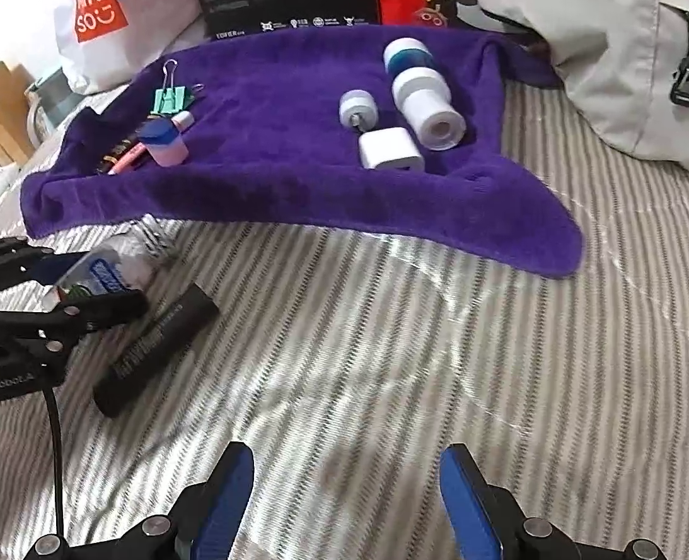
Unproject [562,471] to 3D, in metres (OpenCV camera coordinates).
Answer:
(0.087, 0.072, 0.121)

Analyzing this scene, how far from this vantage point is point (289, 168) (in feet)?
0.594

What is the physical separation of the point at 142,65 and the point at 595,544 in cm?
60.0

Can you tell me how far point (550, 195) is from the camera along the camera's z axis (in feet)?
0.521

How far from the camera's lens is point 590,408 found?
0.436 ft

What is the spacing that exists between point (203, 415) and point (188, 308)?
0.173 feet

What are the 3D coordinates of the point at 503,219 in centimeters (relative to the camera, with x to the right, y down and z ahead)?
(7.0, -2.9, 16.2)

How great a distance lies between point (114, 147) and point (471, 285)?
31.8cm

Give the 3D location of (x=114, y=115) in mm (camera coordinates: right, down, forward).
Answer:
(-213, -166, 297)

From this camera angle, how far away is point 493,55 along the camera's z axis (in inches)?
9.40

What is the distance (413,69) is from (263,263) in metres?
0.156

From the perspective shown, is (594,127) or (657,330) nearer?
(657,330)

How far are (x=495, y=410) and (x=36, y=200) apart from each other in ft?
1.156

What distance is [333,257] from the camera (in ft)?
0.636

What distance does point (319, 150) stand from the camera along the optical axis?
23.8 centimetres

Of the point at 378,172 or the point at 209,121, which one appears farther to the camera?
the point at 209,121

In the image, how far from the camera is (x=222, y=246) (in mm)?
211

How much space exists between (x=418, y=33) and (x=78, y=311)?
312mm

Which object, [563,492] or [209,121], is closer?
[563,492]

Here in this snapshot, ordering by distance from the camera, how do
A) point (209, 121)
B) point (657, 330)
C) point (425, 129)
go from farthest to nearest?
point (209, 121)
point (425, 129)
point (657, 330)

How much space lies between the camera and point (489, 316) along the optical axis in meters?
0.164

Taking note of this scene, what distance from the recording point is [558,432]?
13.0cm

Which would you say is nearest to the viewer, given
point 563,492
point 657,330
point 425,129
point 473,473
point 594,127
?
point 473,473
